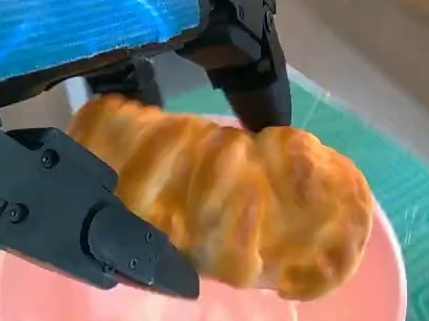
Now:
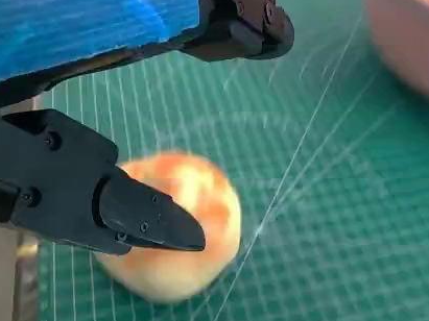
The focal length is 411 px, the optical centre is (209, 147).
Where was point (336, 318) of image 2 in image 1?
out of view
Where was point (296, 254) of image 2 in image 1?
out of view
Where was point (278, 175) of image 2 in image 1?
out of view
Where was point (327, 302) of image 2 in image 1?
out of view
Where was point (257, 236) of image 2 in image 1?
out of view
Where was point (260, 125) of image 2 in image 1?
out of view
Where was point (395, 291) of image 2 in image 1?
out of view
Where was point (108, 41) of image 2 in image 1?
on the gripper
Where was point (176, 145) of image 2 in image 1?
out of view
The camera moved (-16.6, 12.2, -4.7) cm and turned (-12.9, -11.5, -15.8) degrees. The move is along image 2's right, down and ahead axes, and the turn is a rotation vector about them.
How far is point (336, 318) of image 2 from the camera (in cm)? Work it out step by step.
Match in image 1: out of view, so can't triangulate
Estimated depth ≈ 21.0 cm
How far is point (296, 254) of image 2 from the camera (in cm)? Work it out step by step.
Match in image 1: out of view, so can't triangulate
Estimated depth ≈ 22.9 cm
